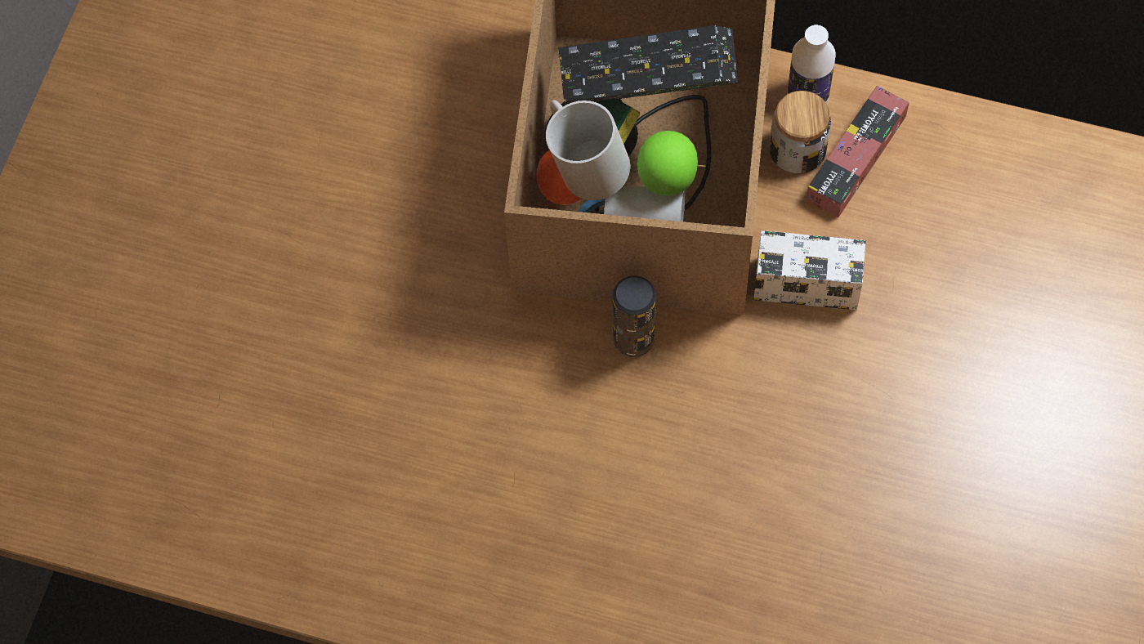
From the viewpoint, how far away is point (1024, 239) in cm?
297.3

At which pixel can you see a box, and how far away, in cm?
(857, 151), 298.9 cm

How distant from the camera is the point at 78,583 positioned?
3.640 metres

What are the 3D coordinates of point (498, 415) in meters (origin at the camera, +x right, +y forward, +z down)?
(-0.093, 2.883, 0.118)

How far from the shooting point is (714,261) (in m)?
2.810

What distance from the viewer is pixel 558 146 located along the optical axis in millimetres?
2847

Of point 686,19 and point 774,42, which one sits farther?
point 774,42

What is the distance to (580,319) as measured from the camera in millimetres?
2937

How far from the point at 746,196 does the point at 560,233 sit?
330 mm

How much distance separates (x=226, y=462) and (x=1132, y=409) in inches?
44.78

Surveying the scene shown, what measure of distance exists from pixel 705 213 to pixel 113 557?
87.4 centimetres

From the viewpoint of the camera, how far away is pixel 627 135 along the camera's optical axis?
2902mm

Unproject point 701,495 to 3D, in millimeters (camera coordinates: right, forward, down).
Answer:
(160, 2832, 215)

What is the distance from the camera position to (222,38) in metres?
3.129

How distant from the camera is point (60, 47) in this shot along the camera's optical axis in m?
3.128

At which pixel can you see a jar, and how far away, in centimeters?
(800,131), 293.6 centimeters

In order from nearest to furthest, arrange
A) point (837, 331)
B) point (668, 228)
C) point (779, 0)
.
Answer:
point (668, 228), point (837, 331), point (779, 0)

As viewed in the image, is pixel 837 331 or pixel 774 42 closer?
pixel 837 331

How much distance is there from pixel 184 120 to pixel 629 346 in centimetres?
69.3
